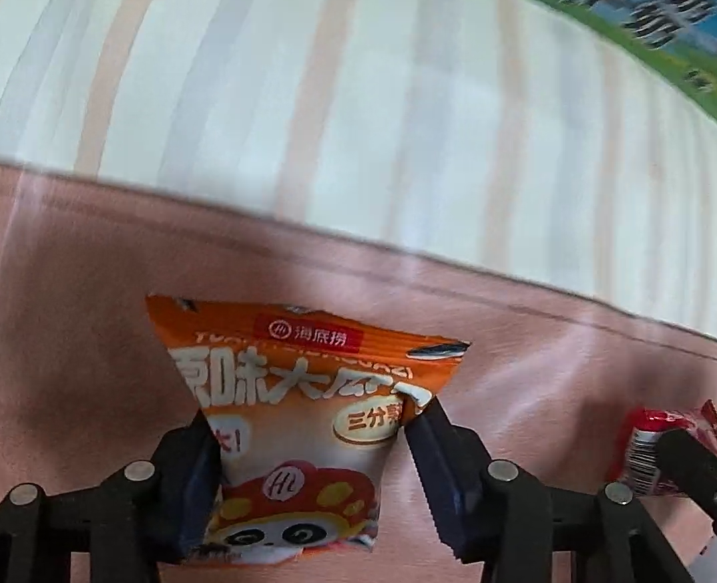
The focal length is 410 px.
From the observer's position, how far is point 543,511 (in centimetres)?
6.5

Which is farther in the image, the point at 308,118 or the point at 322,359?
the point at 308,118

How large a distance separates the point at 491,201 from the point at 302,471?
0.119m

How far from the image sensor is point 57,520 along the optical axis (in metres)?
0.056

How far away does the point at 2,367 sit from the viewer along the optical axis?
0.374 ft

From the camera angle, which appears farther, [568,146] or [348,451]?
[568,146]

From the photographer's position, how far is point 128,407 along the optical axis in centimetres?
12.6

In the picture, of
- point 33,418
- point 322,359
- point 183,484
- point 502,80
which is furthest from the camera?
point 502,80

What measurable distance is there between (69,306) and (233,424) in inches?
3.40

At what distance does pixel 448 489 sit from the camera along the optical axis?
0.254 feet

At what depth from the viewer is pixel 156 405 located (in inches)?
5.06

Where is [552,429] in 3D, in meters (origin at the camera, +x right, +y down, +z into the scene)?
(0.087, 0.061, 0.160)

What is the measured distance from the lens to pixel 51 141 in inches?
4.50

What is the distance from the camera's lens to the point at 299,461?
9.0cm

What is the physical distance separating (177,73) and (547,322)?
17.5 centimetres

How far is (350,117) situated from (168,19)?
0.085 m

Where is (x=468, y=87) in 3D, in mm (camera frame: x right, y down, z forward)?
(47, -83, 150)

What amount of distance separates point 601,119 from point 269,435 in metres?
0.201

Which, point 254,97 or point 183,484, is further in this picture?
point 254,97

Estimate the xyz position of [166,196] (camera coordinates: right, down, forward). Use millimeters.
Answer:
(-65, -32, 126)

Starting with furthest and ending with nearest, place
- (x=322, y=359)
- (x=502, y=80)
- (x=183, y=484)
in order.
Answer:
(x=502, y=80), (x=322, y=359), (x=183, y=484)

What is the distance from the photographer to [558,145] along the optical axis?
15.9 cm

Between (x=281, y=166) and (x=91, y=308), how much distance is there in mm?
85
